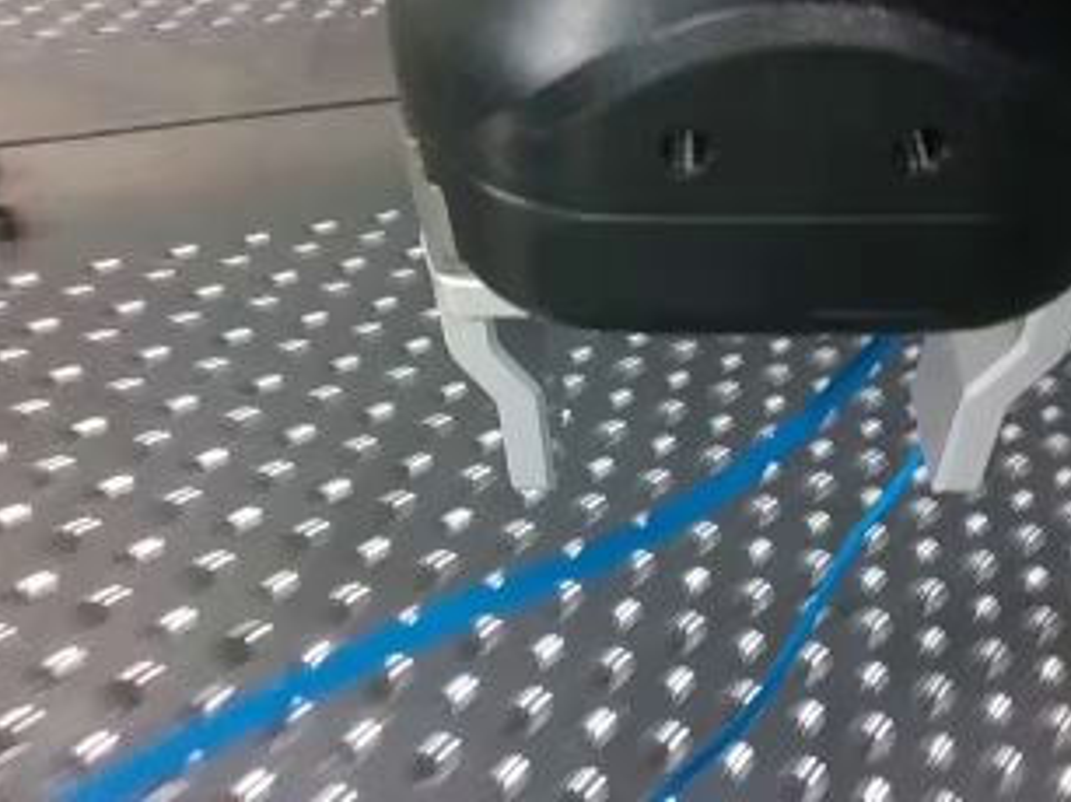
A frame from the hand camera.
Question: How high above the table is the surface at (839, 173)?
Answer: 0.149 m

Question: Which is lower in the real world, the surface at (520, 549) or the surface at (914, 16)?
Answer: The surface at (520, 549)

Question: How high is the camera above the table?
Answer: 0.184 m

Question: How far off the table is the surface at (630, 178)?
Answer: 0.145 m

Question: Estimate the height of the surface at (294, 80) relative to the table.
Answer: 0.000 m

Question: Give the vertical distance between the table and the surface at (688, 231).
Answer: 0.141 m

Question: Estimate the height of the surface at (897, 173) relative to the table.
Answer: 0.150 m

